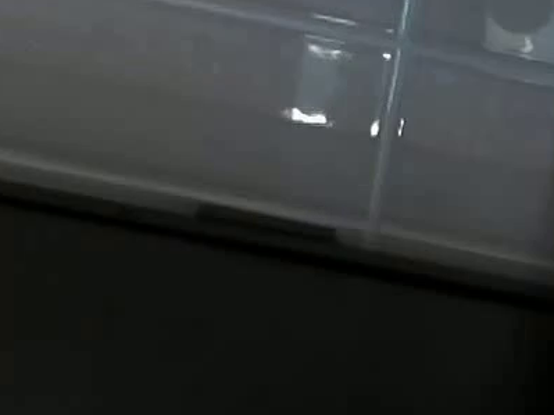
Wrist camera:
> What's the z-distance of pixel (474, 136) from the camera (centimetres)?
56.5
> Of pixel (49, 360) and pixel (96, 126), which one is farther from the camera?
pixel (96, 126)
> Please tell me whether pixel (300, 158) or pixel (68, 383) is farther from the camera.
pixel (300, 158)
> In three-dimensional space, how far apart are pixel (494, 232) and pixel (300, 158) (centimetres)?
11.8
